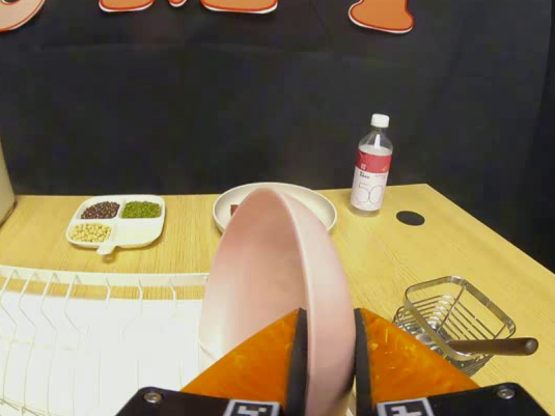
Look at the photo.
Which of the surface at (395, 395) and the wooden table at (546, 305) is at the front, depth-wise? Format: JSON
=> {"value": "surface at (395, 395)"}
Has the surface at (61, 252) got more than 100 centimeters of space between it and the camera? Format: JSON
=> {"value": false}
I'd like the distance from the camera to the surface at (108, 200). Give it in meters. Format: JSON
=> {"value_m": 0.565}
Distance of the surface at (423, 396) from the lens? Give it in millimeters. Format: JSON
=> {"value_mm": 78}
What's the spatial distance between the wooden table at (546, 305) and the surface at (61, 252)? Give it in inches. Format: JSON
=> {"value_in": 27.4}
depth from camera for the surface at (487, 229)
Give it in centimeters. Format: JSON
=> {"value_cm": 55.1}
